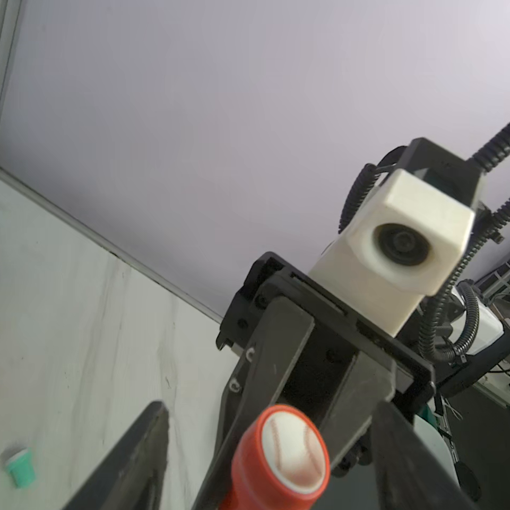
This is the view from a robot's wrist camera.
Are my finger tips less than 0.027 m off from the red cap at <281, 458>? Yes
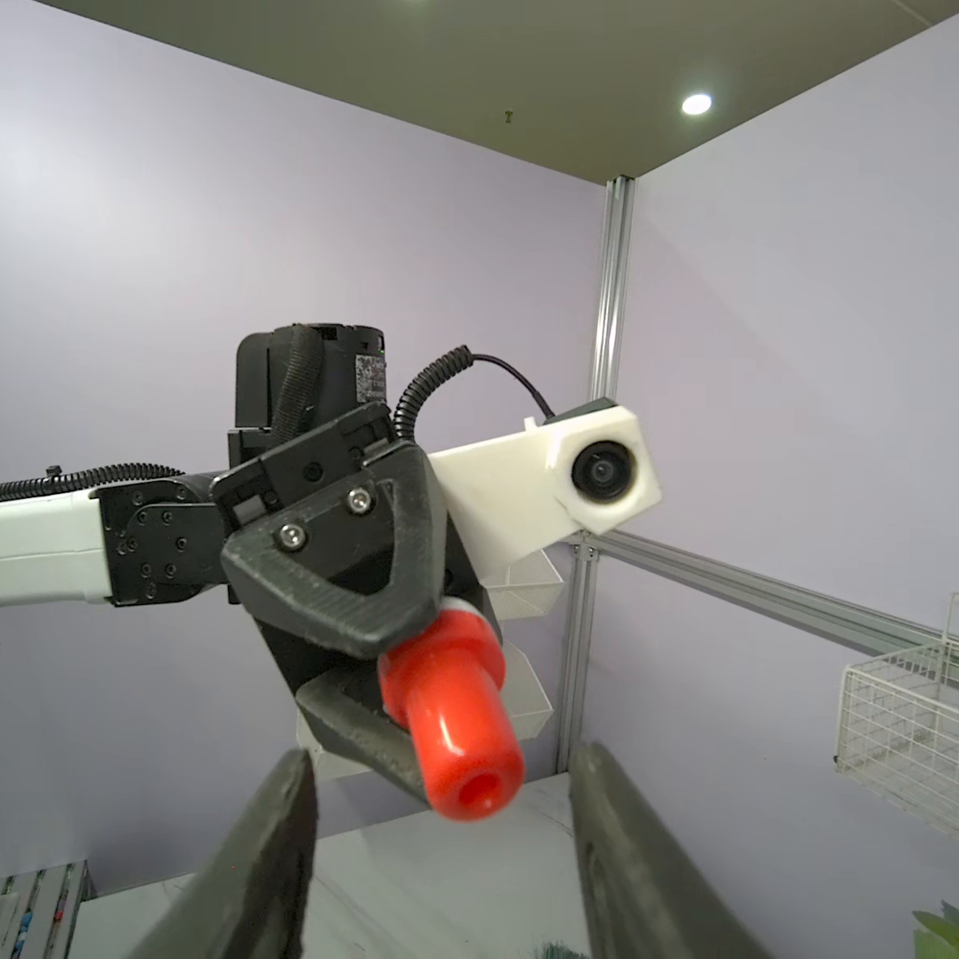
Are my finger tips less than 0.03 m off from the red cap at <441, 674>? Yes
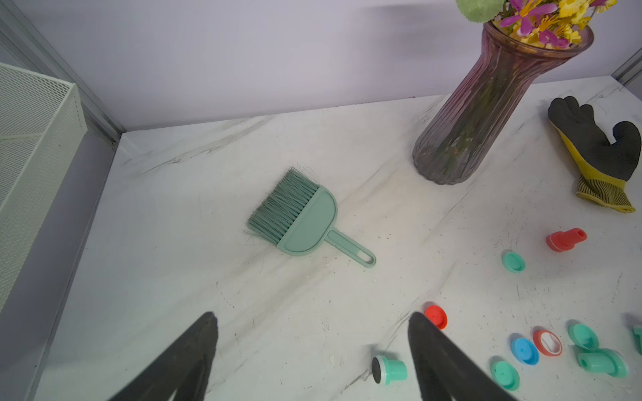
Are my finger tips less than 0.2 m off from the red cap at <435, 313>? No
